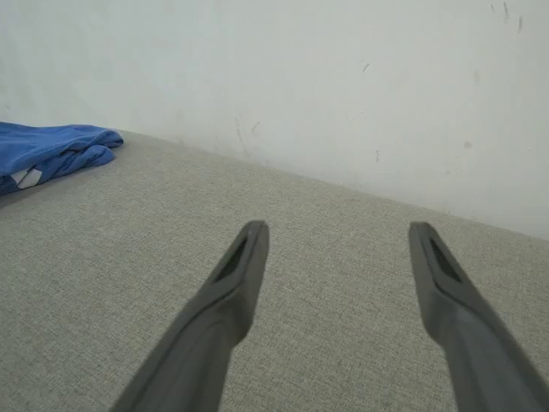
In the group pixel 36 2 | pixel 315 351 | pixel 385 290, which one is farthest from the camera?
pixel 36 2

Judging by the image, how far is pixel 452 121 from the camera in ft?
1.449

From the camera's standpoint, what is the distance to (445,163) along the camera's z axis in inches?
18.71

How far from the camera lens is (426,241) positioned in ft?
0.303

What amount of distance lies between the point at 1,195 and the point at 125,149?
15.8 cm

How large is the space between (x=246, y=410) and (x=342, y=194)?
0.268 meters

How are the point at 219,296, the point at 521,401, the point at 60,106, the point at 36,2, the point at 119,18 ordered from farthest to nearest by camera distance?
the point at 60,106
the point at 36,2
the point at 119,18
the point at 219,296
the point at 521,401

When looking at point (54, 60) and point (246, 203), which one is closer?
point (246, 203)

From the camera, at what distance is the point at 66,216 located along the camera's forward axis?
1.317 feet

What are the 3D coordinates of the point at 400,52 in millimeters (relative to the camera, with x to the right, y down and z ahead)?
(156, -193, 436)

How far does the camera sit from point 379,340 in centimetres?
25.1

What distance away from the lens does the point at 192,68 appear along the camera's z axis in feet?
2.150

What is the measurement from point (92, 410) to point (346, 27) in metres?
0.461

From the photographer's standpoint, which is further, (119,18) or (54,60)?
(54,60)

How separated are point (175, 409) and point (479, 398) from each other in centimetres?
5.2

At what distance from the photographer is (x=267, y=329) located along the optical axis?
267mm

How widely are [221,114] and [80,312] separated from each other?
449 millimetres

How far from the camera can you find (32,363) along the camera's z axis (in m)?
0.265

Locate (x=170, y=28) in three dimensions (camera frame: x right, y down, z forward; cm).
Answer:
(-17.4, -29.8, 63.8)

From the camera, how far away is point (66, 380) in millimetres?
252

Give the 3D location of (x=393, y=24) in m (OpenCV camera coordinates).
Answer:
(0.143, -0.223, 0.425)

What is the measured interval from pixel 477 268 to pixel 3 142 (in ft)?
1.700

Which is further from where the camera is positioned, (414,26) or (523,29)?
(414,26)
